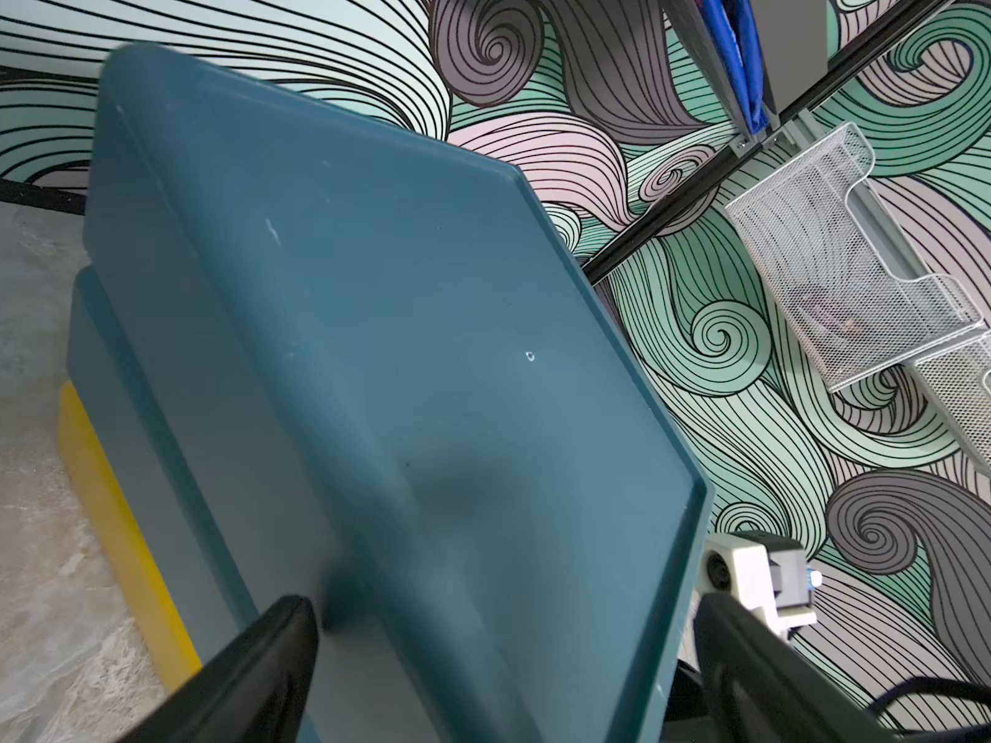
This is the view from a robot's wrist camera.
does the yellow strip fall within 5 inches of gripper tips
no
